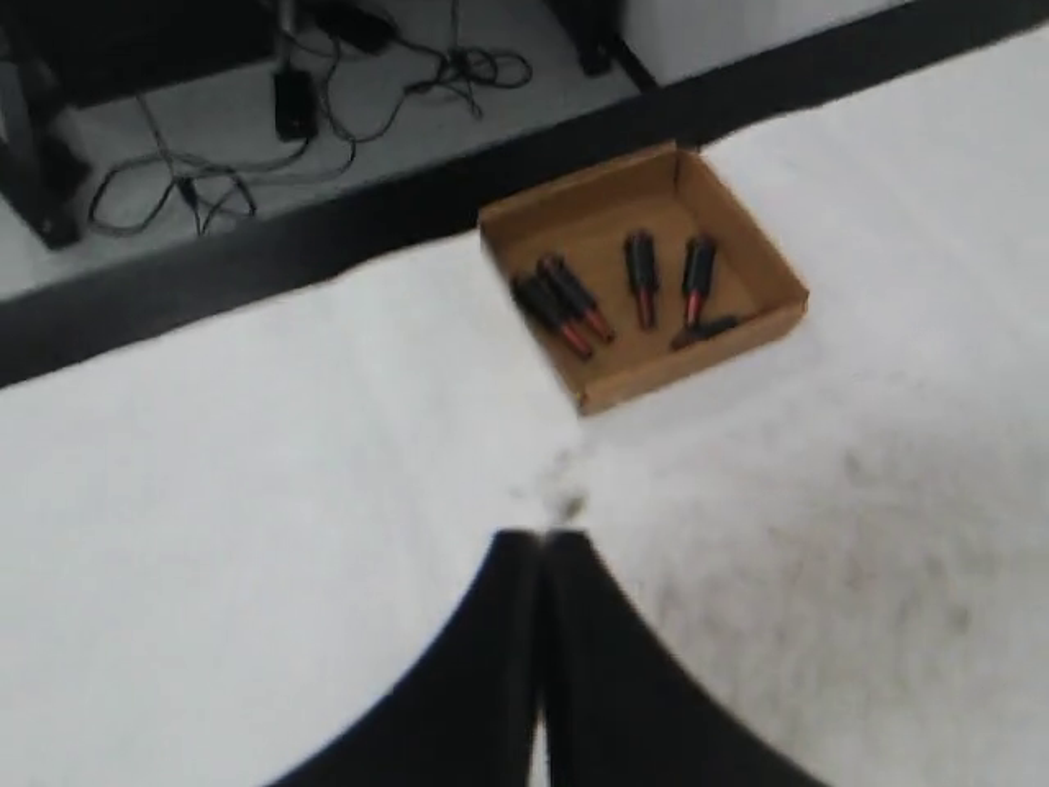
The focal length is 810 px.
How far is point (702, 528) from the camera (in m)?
0.47
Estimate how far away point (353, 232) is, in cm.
60.9
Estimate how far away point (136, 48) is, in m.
1.64
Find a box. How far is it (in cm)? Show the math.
Location: (689, 363)
Endpoints: (524, 317), (754, 221)
Span in the image = √((754 − 524)² + (317 − 221)²) = 249 px
Physical span ≈ 16.9 cm
Distance from the camera = focal length × physical span ÷ span in the image = 810 × 16.9 ÷ 249 = 55.0 cm
